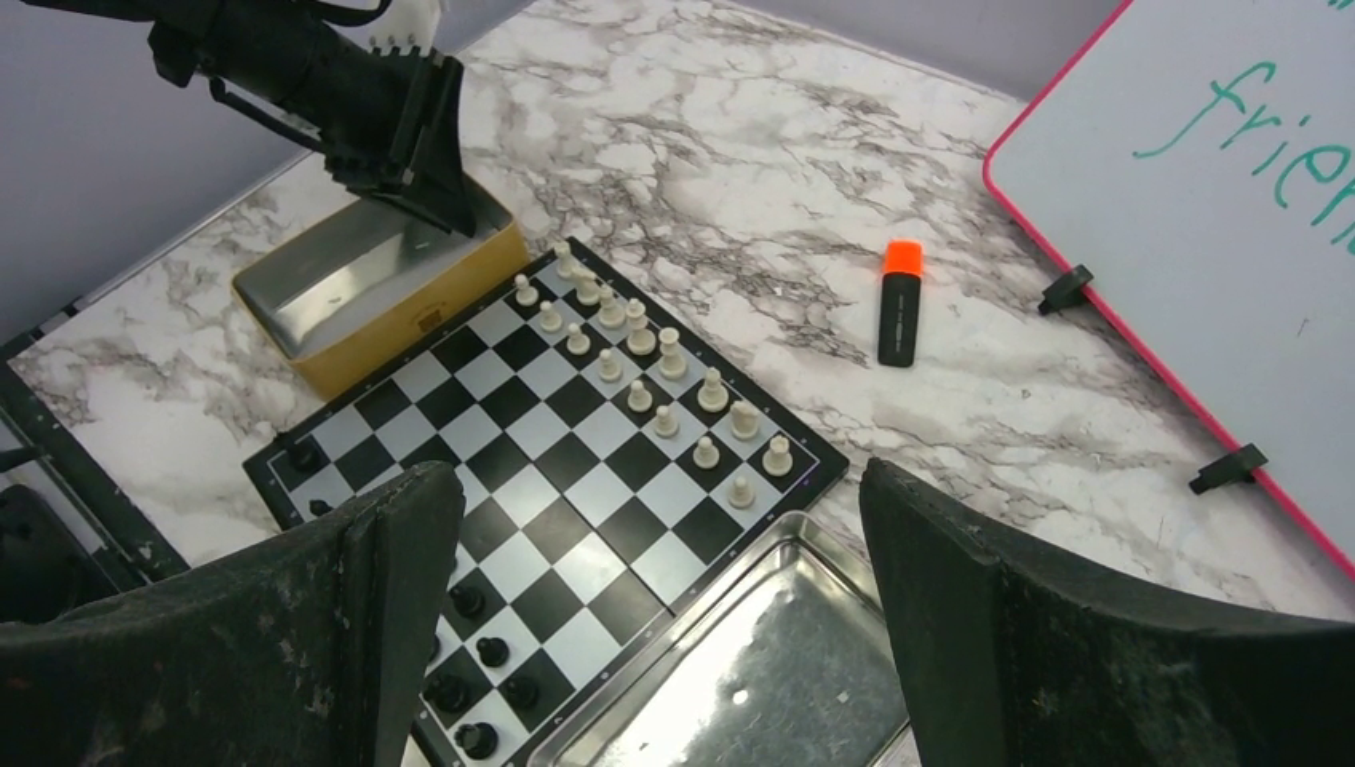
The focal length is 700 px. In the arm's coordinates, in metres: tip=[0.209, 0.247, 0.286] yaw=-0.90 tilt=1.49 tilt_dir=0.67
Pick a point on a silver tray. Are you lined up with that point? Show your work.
Silver tray: pixel (759, 686)
Spot straight below the gripper: (707, 713)
Gap right in the picture ≈ 0.028 m
Gap up in the picture ≈ 0.013 m
Picture right, in the arm's axes = (cos(yaw), sin(yaw)) = (cos(-0.90), sin(-0.90)) = (0.622, -0.783)
Picture up, in the arm's axes = (-sin(yaw), cos(yaw)) = (0.783, 0.622)
Move = gap right · picture right + gap up · picture up = 0.028 · (0.622, -0.783) + 0.013 · (0.783, 0.622) = (0.028, -0.014) m
New position = tip + move = (0.209, 0.247) + (0.028, -0.014) = (0.237, 0.233) m
Distance to move = √(0.028² + (-0.014)²) = 0.031 m
Lined up (within 0.02 m)? 0.031 ≥ 0.02, so no
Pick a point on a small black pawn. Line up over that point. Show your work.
Small black pawn: pixel (491, 647)
Spot straight below the gripper: (707, 713)
Gap right in the picture ≈ -0.112 m
Gap up in the picture ≈ 0.029 m
Picture right, in the arm's axes = (cos(yaw), sin(yaw)) = (cos(-0.90), sin(-0.90)) = (0.622, -0.783)
Picture up, in the arm's axes = (-sin(yaw), cos(yaw)) = (0.783, 0.622)
Move = gap right · picture right + gap up · picture up = -0.112 · (0.622, -0.783) + 0.029 · (0.783, 0.622) = (-0.047, 0.106) m
New position = tip + move = (0.209, 0.247) + (-0.047, 0.106) = (0.162, 0.353) m
Distance to move = √((-0.047)² + 0.106²) = 0.116 m
Lined up already (within 0.02 m)? 0.116 ≥ 0.02, so no
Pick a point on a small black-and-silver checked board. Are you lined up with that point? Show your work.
Small black-and-silver checked board: pixel (604, 528)
Spot straight below the gripper: (707, 713)
Gap right in the picture ≈ -0.058 m
Gap up in the picture ≈ 0.101 m
Picture right, in the arm's axes = (cos(yaw), sin(yaw)) = (cos(-0.90), sin(-0.90)) = (0.622, -0.783)
Picture up, in the arm's axes = (-sin(yaw), cos(yaw)) = (0.783, 0.622)
Move = gap right · picture right + gap up · picture up = -0.058 · (0.622, -0.783) + 0.101 · (0.783, 0.622) = (0.043, 0.108) m
New position = tip + move = (0.209, 0.247) + (0.043, 0.108) = (0.252, 0.355) m
Distance to move = √(0.043² + 0.108²) = 0.116 m
Lined up (within 0.02 m)? 0.116 ≥ 0.02, so no
